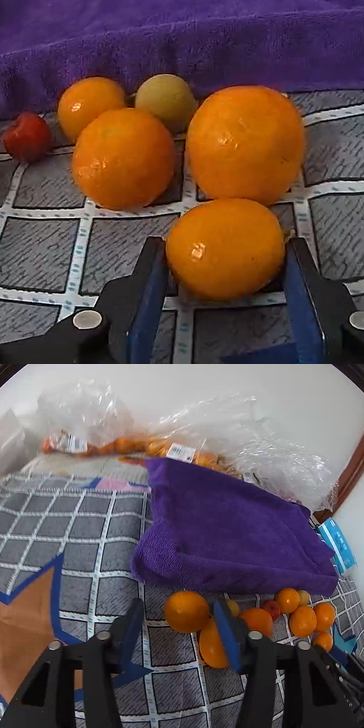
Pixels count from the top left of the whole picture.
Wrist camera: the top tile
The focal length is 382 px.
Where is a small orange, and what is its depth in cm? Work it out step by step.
Position in the image: (219, 263)
Opposite edges: (165, 250), (285, 250)
Size in pixels = 285 - 165 = 120 px
True size: about 3.5 cm
Depth = focal length * true size / size in pixels = 382 * 3.5 / 120 = 11.1 cm
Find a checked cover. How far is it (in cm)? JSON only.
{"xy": [70, 250], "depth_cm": 13.5}
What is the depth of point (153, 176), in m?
0.14
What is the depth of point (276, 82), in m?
0.17
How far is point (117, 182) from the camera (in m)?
0.13
